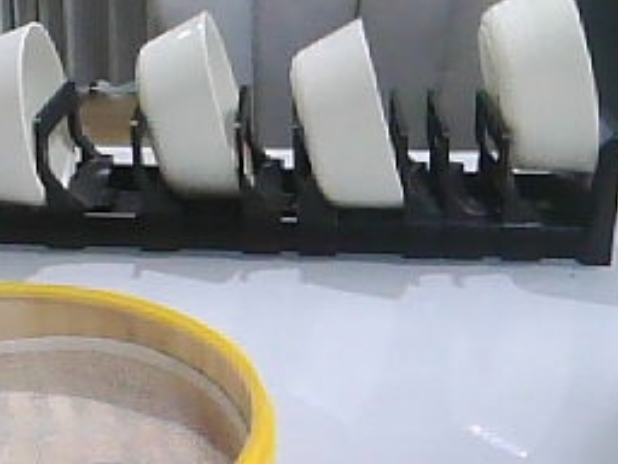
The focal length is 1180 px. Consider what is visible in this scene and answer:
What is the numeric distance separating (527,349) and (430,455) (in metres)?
0.119

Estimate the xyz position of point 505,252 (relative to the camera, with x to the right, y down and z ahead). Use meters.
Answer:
(0.115, 0.012, 0.704)

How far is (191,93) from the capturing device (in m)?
0.695

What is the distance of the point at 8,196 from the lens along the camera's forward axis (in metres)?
0.706

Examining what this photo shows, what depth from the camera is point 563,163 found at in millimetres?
710

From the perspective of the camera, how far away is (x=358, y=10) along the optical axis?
5.115ft

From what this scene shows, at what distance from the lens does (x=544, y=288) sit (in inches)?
26.47

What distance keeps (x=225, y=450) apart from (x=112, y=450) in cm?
4.4

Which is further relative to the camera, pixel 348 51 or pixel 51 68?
pixel 51 68

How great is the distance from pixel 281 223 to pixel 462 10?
2.785ft

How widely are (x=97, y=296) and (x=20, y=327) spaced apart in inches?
1.48

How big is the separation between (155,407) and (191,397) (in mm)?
18

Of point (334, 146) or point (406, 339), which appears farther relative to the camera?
point (334, 146)

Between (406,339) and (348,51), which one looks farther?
(348,51)

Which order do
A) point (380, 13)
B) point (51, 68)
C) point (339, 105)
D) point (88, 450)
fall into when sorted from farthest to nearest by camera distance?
point (380, 13)
point (51, 68)
point (339, 105)
point (88, 450)

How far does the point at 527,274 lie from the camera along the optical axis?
69.4cm

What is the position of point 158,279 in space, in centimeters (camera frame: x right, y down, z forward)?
(-8.6, 2.7, 67.3)

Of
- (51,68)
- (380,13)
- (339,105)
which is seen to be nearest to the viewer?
(339,105)

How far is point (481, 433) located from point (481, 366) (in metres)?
0.065

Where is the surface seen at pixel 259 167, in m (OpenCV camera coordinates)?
(-0.033, -0.042, 0.777)

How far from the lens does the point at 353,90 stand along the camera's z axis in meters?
0.683

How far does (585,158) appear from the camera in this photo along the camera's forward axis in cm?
70.3

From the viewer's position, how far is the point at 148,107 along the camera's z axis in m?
0.702
